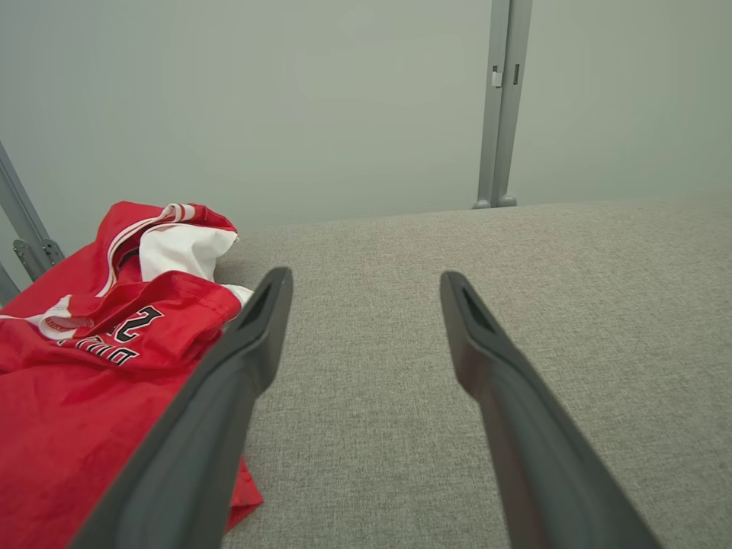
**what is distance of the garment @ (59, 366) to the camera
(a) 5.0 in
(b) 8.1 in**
b

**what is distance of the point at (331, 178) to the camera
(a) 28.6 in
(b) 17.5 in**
a

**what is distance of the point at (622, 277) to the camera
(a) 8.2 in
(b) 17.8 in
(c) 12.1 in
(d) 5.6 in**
c

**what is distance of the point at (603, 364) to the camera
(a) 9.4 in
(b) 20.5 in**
a

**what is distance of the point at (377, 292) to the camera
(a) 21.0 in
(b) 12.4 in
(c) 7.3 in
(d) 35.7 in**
b

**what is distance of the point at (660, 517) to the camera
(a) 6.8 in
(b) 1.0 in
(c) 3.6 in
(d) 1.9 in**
a

